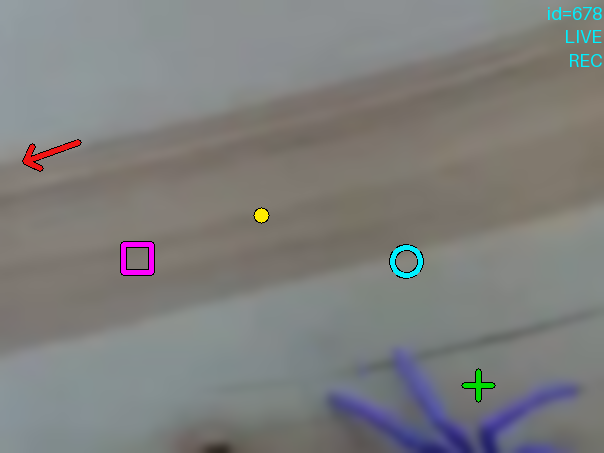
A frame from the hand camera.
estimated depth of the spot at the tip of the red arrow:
11.2 cm
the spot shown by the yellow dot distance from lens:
10.7 cm
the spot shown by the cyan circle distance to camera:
10.5 cm
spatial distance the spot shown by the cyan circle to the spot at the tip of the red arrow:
4.3 cm
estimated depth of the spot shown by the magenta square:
10.9 cm
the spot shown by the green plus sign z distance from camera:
10.3 cm
